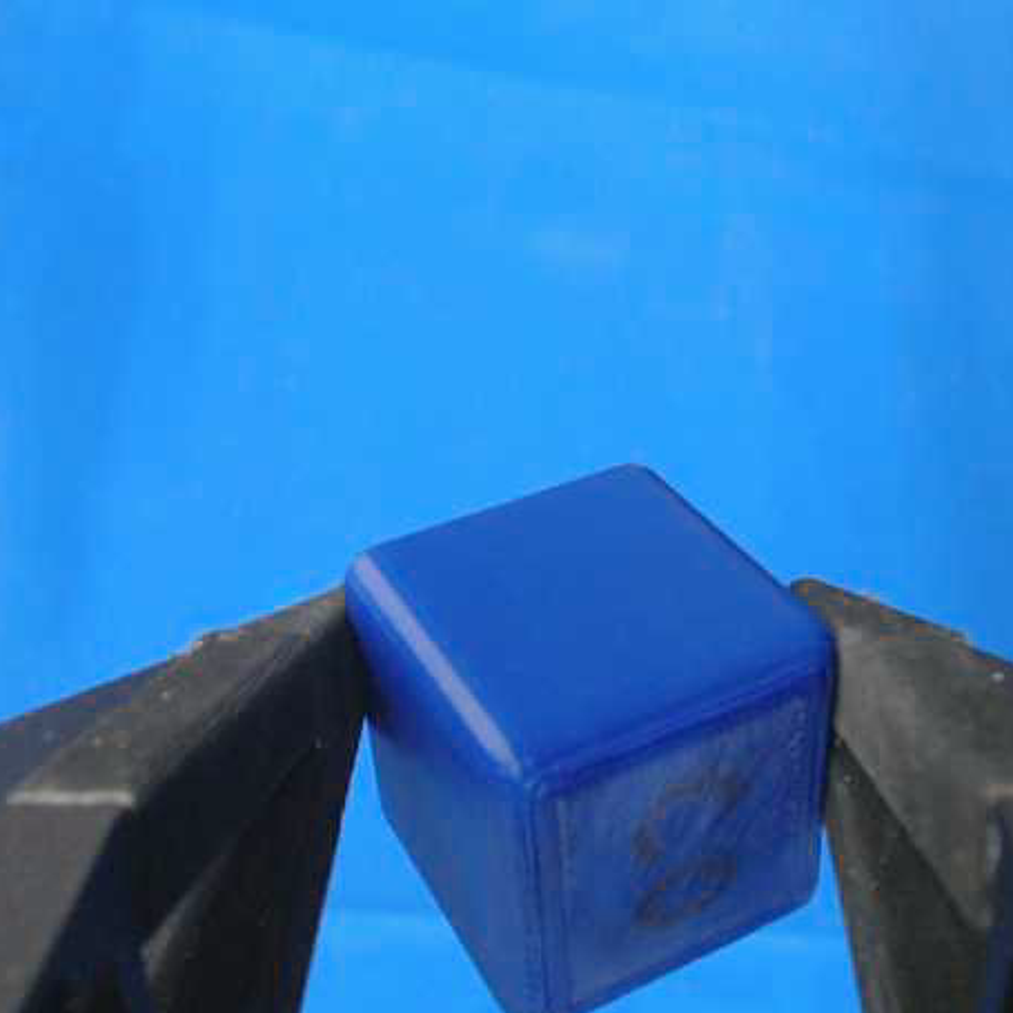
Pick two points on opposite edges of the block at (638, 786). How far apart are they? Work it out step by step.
True size ~ 4.6 cm
Opposite edges: (498, 507), (719, 947)
Size in the image = sqrt((719 - 498)**2 + (947 - 507)**2) = 492 px
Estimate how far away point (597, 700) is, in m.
0.114
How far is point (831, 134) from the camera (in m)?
0.504
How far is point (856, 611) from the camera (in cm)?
13.4
